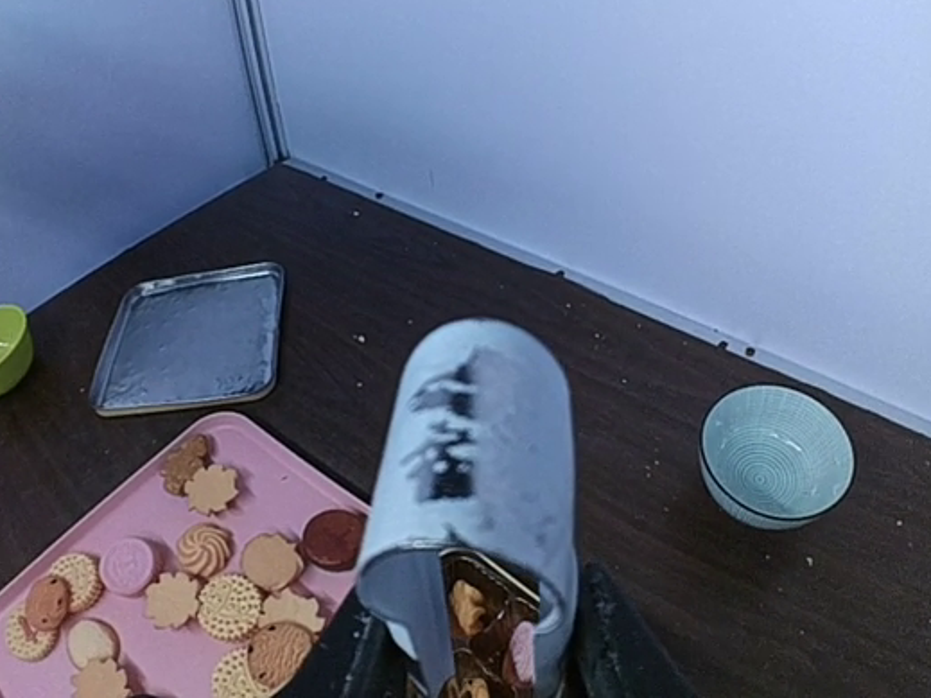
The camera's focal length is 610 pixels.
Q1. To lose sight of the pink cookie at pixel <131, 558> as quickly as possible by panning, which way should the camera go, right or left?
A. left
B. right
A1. B

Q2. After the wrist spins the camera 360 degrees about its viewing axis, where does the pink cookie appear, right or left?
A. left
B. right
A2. A

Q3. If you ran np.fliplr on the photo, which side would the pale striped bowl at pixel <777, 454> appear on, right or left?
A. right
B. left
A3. B

